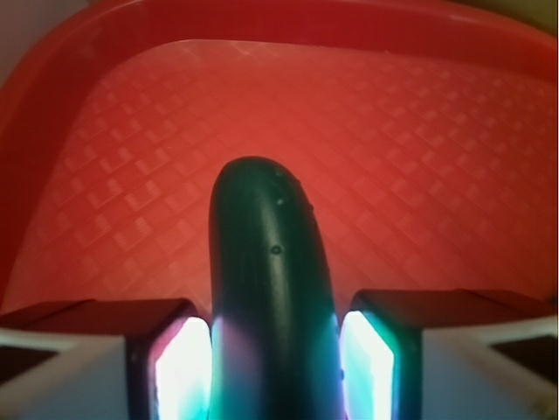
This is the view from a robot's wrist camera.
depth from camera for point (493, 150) 9.3 cm
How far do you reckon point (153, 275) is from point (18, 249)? 4.1 cm
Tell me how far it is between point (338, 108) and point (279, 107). 2.1 cm
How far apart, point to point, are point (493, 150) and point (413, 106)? 3.1 cm
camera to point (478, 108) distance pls 10.2 cm
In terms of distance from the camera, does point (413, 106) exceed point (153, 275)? yes
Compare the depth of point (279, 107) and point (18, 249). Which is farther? point (279, 107)
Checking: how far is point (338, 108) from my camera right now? 9.9 cm
